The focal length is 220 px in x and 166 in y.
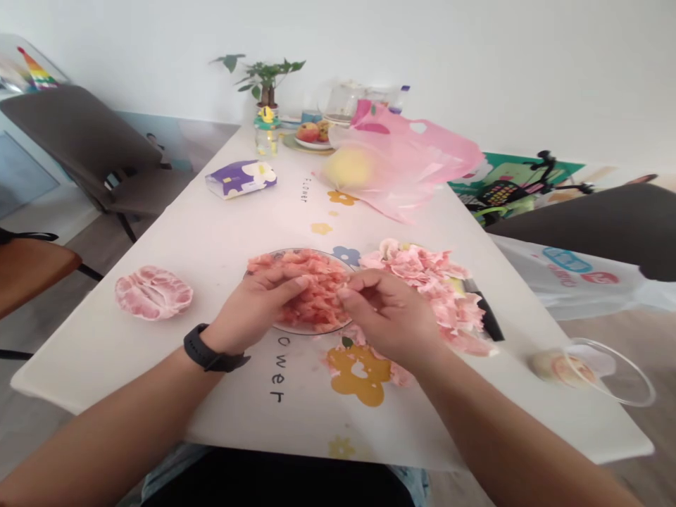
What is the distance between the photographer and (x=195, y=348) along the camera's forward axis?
18.8cm

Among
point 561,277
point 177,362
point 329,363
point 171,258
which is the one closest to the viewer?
point 177,362

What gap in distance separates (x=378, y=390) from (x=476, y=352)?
0.503 feet

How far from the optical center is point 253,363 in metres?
0.284

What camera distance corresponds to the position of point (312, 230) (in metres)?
0.516

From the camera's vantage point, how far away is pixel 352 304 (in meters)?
0.221

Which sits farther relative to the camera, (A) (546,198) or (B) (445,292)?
(A) (546,198)

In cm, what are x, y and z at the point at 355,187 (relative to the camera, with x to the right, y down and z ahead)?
(3.7, -22.1, 58.3)

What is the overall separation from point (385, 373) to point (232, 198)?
569 millimetres

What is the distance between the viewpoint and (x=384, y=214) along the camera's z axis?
0.595 m

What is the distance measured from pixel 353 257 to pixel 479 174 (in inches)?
56.06

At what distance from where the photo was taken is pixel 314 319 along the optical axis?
0.322 metres

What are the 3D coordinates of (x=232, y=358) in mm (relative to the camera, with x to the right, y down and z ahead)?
(-110, 147, 210)

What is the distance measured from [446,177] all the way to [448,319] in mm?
382

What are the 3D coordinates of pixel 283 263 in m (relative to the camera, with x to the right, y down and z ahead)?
(-0.094, 0.024, 0.362)

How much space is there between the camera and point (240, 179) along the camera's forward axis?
1.695 feet

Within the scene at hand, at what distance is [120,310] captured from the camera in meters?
0.248

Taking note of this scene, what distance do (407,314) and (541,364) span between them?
12.93 inches

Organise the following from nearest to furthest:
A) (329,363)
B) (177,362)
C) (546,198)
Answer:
1. (177,362)
2. (329,363)
3. (546,198)

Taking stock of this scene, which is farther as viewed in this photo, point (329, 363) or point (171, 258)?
point (171, 258)

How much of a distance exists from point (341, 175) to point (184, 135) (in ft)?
3.666

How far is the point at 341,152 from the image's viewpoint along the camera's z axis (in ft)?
1.929

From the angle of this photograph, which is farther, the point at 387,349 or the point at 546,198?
the point at 546,198
